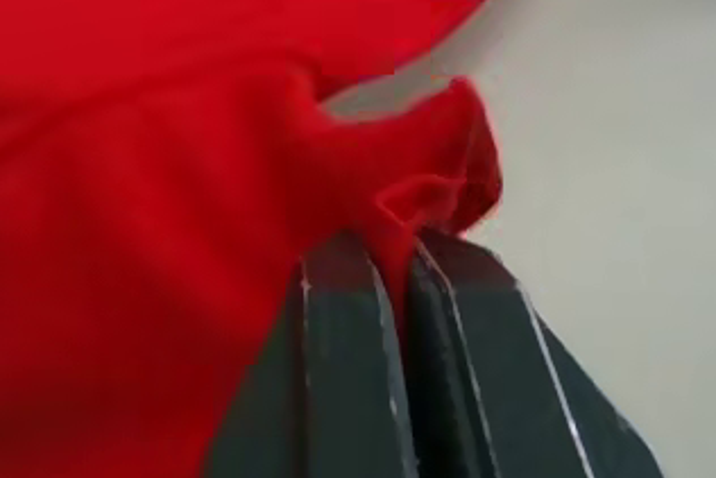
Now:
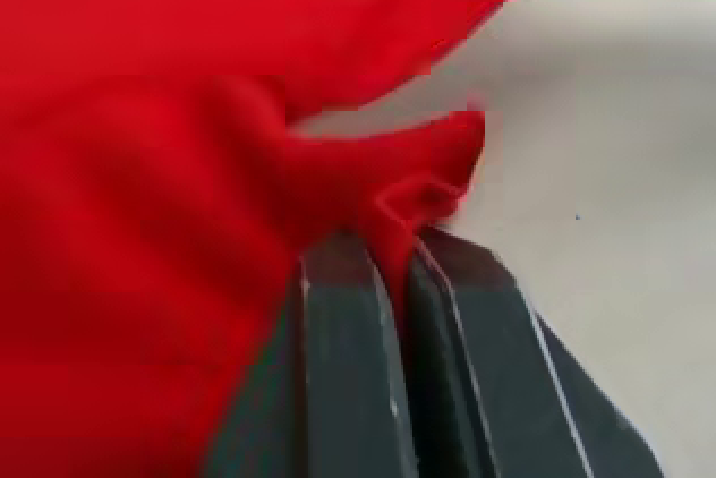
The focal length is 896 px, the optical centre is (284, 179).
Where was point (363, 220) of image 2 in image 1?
on the gripper
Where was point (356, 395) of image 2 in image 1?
on the gripper
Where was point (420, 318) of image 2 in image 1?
on the gripper
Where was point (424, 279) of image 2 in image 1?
on the gripper
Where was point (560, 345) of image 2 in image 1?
on the gripper
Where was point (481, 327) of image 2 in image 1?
on the gripper
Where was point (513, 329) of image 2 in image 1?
on the gripper
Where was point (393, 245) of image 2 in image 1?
on the gripper
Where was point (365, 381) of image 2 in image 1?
on the gripper
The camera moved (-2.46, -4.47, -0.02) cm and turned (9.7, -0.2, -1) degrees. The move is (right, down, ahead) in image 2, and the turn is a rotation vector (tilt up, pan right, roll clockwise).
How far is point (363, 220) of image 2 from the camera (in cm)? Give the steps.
Same point in image 1: it moves with the camera, so can't triangulate
Depth ≈ 9.2 cm
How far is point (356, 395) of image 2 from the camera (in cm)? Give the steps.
Same point in image 1: it moves with the camera, so can't triangulate
Depth ≈ 6.4 cm
